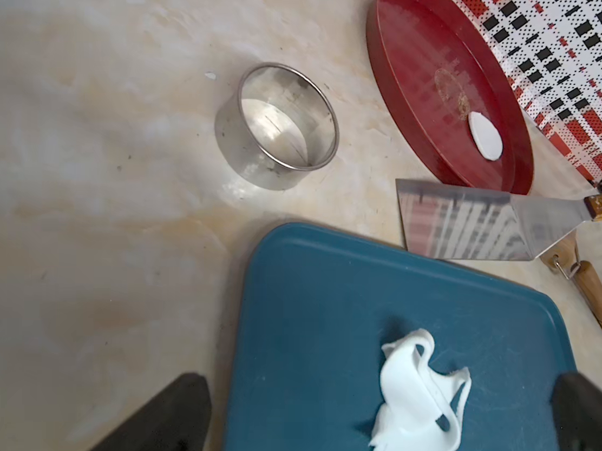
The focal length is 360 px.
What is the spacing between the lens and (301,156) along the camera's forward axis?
0.864 ft

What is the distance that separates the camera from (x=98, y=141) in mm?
197

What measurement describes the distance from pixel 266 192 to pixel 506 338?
25.8 cm

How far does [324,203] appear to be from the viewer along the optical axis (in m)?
0.261

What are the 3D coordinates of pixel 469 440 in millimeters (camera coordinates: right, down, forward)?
(122, 145, 257)

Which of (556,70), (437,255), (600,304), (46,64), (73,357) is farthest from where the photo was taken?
(556,70)

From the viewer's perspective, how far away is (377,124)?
32.2 cm

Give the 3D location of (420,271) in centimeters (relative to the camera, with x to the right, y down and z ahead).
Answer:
(9.7, 3.5, 28.4)

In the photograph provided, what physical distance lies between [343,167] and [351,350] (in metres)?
0.125

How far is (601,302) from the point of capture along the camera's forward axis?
17.16 inches

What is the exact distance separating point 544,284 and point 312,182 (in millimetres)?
339

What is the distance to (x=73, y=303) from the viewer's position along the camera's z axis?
0.571 ft

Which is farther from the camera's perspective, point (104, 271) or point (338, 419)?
point (338, 419)

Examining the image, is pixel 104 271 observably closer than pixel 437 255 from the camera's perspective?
Yes

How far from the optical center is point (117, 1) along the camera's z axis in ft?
0.737

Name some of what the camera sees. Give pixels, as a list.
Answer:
- scraper (464, 223)

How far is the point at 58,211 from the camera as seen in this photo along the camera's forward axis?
0.181m

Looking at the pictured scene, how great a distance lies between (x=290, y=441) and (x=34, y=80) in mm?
201
